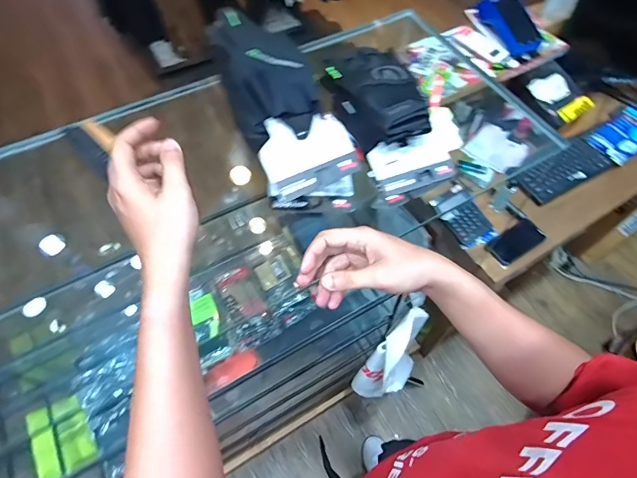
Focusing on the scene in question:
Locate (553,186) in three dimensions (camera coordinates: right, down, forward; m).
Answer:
(0.615, -0.137, 1.004)

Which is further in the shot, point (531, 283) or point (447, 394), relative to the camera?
point (531, 283)

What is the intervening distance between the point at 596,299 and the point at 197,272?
1635mm

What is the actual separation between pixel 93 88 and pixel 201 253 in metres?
1.788

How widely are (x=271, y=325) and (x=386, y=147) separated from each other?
0.596m

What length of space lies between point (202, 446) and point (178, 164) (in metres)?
0.255

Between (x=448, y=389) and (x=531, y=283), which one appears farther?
(x=531, y=283)

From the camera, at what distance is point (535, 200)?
3.283 ft

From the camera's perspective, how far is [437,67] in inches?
35.02

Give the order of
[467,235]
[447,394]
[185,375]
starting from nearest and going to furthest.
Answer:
[185,375]
[467,235]
[447,394]

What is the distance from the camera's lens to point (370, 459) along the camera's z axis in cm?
132.6

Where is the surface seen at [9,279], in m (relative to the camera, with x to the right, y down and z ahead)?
(-1.306, 0.172, 1.762)

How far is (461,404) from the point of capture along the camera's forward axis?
4.712ft

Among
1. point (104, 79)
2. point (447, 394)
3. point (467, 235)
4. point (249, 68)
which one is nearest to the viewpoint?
point (249, 68)

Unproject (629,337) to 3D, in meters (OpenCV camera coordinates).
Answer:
(0.908, 0.288, 1.108)

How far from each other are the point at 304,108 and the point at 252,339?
66.8 cm

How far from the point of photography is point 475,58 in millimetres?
905

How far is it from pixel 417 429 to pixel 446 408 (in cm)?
13.0

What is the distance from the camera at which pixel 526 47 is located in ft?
2.969

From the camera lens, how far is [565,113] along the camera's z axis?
1.026 metres

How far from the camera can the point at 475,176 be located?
1023mm

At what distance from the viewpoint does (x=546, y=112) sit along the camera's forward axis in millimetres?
1009

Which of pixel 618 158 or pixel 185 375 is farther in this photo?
pixel 618 158
